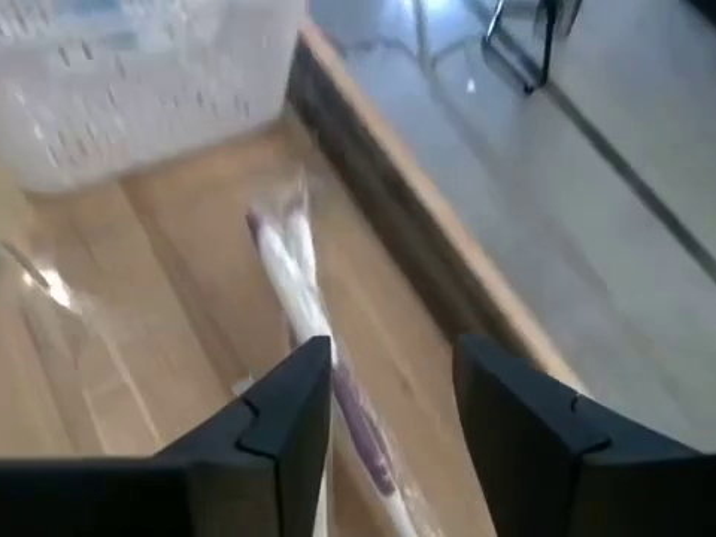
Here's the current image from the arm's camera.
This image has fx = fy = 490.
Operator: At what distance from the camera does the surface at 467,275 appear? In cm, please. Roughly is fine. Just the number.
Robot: 21
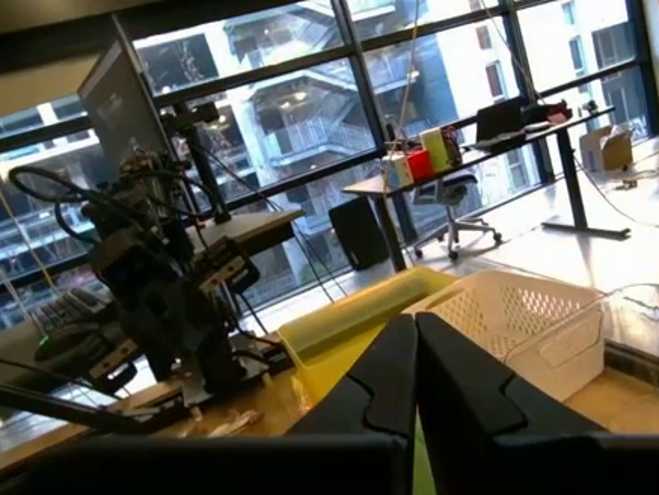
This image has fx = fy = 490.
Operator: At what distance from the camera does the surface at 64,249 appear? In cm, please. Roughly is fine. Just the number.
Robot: 346
